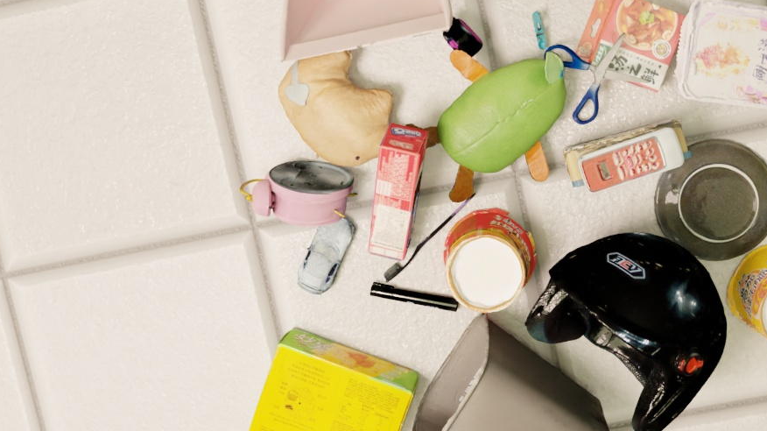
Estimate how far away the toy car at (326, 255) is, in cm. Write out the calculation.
Edge pixels: (344, 216), (311, 293)
Real span ~ 12.3 cm
Span in the image = sqrt((344 - 311)**2 + (293 - 216)**2) = 84 px
Focal length ~ 800 px
Distance = focal length * real span / span in the image = 800 * 12.3 / 84 = 117.1 cm
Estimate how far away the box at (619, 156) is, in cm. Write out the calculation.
Edge pixels: (567, 172), (685, 141)
Real span ~ 17.0 cm
Span in the image = sqrt((685 - 567)**2 + (172 - 141)**2) = 122 px
Distance = focal length * real span / span in the image = 800 * 17.0 / 122 = 111.5 cm
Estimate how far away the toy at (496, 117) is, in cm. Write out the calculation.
Edge pixels: (458, 49), (458, 203)
Real span ~ 21.4 cm
Span in the image = 203 - 49 = 154 px
Distance = focal length * real span / span in the image = 800 * 21.4 / 154 = 111.2 cm
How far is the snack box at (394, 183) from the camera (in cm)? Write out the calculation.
Edge pixels: (407, 125), (383, 257)
Real span ~ 18.5 cm
Span in the image = sqrt((407 - 383)**2 + (257 - 125)**2) = 134 px
Distance = focal length * real span / span in the image = 800 * 18.5 / 134 = 110.4 cm
